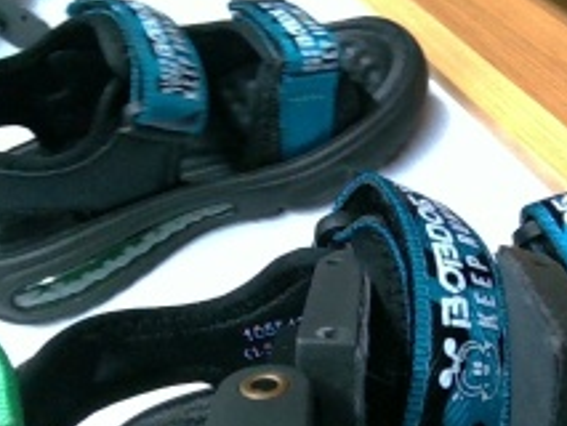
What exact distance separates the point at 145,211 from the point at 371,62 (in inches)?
3.98

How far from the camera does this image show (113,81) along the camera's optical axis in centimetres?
17.8

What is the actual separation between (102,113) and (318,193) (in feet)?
0.262

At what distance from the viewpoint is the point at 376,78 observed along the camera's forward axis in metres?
0.220

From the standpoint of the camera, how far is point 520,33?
260mm

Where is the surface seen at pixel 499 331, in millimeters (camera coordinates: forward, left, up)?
(82, -32, -18)

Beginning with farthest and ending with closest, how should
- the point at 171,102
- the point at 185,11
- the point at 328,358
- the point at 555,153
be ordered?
the point at 185,11 → the point at 555,153 → the point at 171,102 → the point at 328,358

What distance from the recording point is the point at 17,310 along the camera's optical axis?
0.710ft

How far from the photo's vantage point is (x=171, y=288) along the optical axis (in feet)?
0.729

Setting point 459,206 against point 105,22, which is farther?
point 459,206

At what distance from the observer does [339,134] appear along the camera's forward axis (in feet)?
0.702

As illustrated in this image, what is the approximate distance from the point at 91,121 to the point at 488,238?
0.155 m

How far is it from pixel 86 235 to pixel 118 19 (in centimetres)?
7.1

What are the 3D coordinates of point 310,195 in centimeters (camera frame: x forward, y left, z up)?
(22.0, -1.1, 0.6)

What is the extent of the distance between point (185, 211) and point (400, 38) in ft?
0.344

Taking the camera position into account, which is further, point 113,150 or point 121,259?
point 121,259

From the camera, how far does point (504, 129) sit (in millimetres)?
219

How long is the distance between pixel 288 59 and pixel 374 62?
5.0 centimetres

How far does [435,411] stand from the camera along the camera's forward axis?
0.256ft

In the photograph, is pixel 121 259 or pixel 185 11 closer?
pixel 121 259

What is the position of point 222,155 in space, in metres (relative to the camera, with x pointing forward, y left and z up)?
(0.220, 0.021, 0.021)

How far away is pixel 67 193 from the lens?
19.3 cm

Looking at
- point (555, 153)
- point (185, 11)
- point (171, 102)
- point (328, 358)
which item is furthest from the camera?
point (185, 11)
